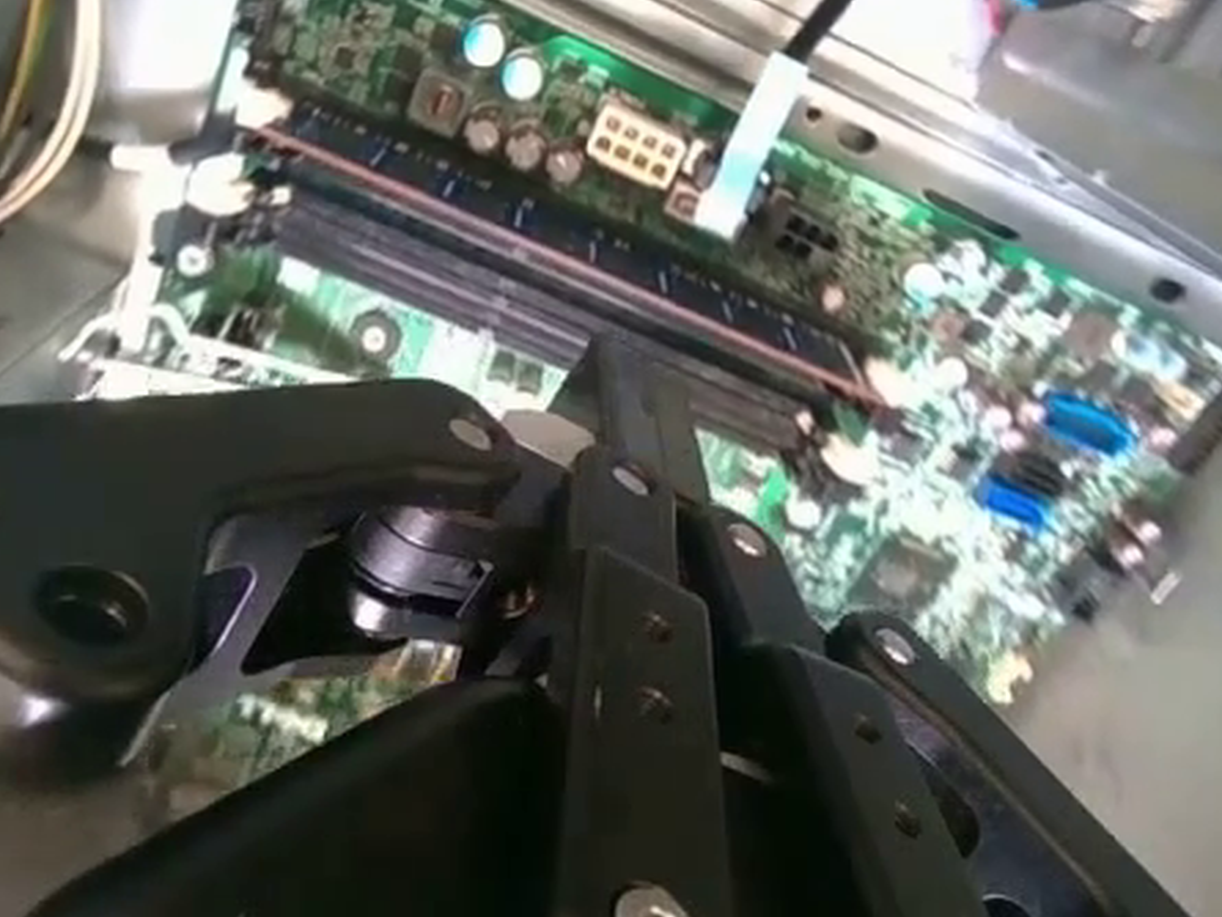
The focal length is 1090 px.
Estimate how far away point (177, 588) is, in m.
0.073
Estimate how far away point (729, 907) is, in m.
0.066
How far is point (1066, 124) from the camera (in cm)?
19.1
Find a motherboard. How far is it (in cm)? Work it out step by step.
Position in the image: (1000, 426)
Edge pixels: (237, 157), (1178, 486)
Size in the image = √((1178 − 237)² + (486 − 157)²) = 997 px
Actual size ≈ 23.3 cm
Depth = focal length × actual size ÷ size in the image = 1090 × 23.3 ÷ 997 = 25.5 cm
